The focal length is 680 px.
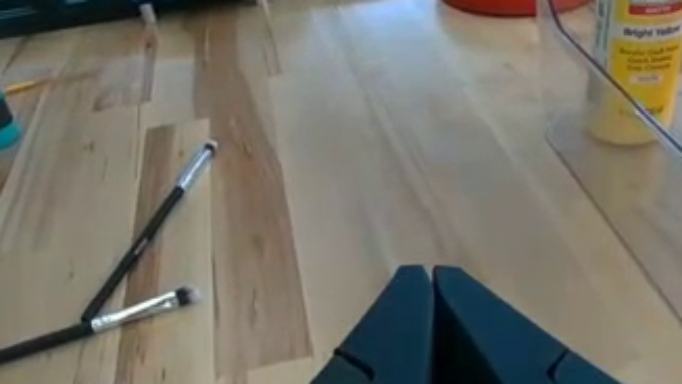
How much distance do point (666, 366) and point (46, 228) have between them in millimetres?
333

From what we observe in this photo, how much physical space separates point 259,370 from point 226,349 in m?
0.021

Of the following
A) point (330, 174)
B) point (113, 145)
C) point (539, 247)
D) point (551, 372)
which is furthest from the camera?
point (113, 145)

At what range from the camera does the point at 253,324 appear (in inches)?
12.58

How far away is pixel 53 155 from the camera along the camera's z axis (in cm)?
46.3

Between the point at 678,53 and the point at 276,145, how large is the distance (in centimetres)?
24.6

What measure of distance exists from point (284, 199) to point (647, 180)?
20.5 centimetres

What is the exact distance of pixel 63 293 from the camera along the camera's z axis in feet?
1.158

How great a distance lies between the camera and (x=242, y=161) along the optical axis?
432 millimetres

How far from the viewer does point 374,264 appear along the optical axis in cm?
34.2

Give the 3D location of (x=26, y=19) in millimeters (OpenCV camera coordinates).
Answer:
(-297, -163, 647)

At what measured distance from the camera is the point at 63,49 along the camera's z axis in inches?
24.13

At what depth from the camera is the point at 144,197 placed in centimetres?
41.3

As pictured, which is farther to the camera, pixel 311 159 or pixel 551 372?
pixel 311 159

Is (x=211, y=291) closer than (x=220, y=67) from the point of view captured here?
Yes

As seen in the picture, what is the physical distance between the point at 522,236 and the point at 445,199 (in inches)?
2.00

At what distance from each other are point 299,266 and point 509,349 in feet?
0.914

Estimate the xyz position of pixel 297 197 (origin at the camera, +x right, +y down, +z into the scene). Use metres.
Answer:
(-0.025, 0.003, 0.395)

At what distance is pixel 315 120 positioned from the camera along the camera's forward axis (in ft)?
1.516

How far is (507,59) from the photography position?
50.1 cm

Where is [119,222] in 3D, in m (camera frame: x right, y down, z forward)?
(-0.127, 0.017, 0.396)

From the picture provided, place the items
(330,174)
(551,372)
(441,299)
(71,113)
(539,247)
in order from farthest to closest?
(71,113)
(330,174)
(539,247)
(441,299)
(551,372)

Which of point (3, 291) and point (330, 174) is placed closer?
point (3, 291)
